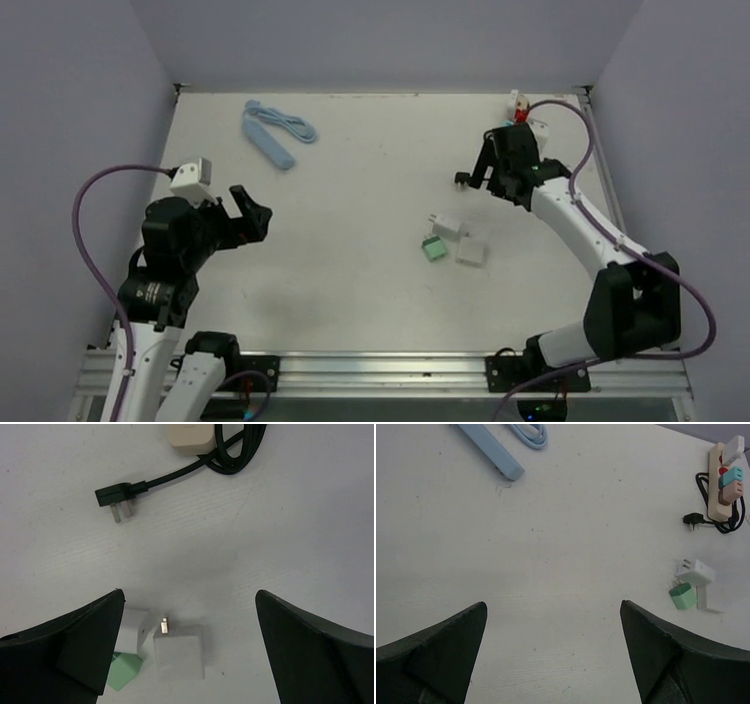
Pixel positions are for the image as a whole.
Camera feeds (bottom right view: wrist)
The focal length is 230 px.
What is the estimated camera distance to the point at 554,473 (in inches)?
17.85

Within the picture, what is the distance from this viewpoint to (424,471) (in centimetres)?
36.3

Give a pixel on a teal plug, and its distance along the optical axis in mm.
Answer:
(732, 478), 554 mm

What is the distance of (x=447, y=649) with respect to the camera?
0.098 m

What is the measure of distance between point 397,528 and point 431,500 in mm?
65

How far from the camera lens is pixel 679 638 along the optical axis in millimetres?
84

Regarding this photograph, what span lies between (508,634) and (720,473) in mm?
666

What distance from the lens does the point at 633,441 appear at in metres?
0.568

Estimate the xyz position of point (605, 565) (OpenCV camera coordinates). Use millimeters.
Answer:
(74, -1, 439)

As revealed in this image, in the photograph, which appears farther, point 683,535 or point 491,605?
point 683,535

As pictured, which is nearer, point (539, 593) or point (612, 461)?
point (539, 593)

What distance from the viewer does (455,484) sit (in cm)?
37.5

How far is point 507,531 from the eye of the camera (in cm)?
38.6

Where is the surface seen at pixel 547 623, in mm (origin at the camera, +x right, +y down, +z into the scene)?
(-32, 93, 370)

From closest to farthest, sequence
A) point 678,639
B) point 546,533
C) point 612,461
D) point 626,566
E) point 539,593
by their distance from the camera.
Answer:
point 678,639
point 539,593
point 546,533
point 626,566
point 612,461

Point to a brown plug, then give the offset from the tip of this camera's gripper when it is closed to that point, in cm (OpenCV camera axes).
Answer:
(729, 494), offset (40.3, -19.9, 39.9)

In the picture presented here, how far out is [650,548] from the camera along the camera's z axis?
1.618 ft

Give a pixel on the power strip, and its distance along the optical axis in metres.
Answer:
(715, 499), 0.580 metres

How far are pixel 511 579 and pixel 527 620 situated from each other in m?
0.071

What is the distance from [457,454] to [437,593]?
0.244 m

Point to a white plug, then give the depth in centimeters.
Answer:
(733, 447), 58.3 centimeters
